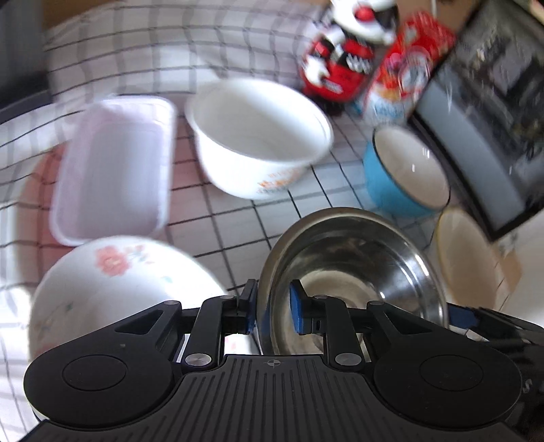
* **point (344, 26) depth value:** 9.8 inches
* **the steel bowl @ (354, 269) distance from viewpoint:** 7.7 inches
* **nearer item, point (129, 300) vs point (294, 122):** Point (129, 300)
